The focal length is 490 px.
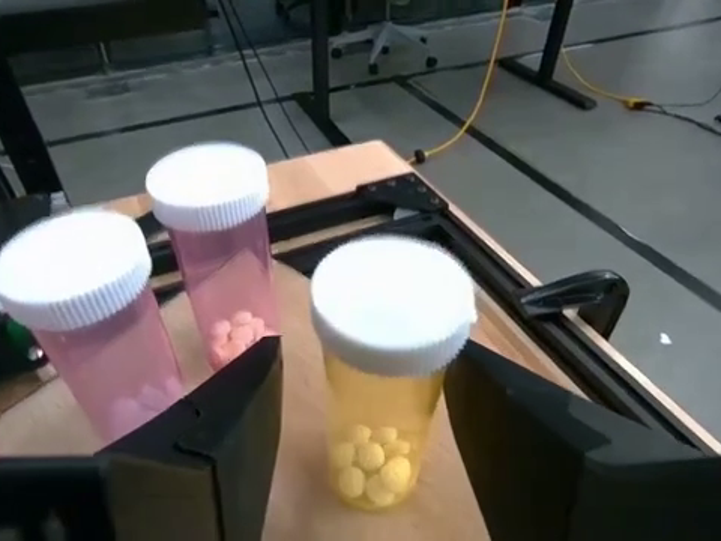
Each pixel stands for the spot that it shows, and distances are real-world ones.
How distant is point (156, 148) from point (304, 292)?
236.9 cm

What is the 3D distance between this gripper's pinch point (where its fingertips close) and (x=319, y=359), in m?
0.037

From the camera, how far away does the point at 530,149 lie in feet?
7.511

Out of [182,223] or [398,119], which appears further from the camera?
[398,119]

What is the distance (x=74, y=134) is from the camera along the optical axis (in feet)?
7.637

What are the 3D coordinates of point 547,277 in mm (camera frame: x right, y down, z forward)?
(613, 22, 1658)

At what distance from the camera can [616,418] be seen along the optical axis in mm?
70

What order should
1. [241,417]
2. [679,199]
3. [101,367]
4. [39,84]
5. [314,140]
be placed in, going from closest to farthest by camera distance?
1. [241,417]
2. [101,367]
3. [679,199]
4. [314,140]
5. [39,84]

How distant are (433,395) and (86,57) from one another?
3518 mm

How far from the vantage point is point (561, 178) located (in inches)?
83.43

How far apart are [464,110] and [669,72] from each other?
1.397m

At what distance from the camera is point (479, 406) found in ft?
0.285

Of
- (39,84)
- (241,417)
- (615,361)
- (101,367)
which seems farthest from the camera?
(39,84)

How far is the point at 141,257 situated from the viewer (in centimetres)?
8.5

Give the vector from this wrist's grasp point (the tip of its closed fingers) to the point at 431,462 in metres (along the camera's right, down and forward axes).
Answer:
(0.015, 0.028, 0.011)

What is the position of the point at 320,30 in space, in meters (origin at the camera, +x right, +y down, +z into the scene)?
(-0.188, -1.109, 2.238)

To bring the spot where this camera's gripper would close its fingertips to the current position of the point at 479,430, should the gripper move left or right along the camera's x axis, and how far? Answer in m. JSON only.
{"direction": "right", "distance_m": 0.019}

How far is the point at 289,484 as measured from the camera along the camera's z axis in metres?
0.115

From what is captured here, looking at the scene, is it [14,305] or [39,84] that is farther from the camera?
[39,84]

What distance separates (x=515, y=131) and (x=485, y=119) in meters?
0.176

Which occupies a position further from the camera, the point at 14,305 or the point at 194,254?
the point at 194,254

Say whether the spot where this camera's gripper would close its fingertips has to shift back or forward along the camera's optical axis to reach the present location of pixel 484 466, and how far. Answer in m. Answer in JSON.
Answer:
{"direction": "back", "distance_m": 0.023}

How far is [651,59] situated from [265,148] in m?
2.533

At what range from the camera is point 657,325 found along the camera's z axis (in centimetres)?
151.9

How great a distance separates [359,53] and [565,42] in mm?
1382

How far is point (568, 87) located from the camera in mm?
2740

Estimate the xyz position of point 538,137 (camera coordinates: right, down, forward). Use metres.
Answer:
(0.839, -0.632, 2.377)
